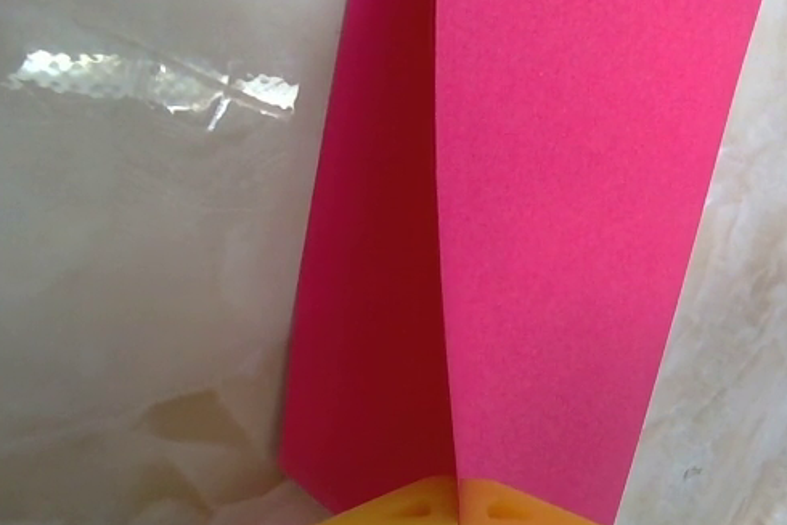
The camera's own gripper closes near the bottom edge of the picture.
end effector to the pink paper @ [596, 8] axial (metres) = 0.04
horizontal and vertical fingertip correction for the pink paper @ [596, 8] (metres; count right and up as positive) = (+0.02, +0.07)
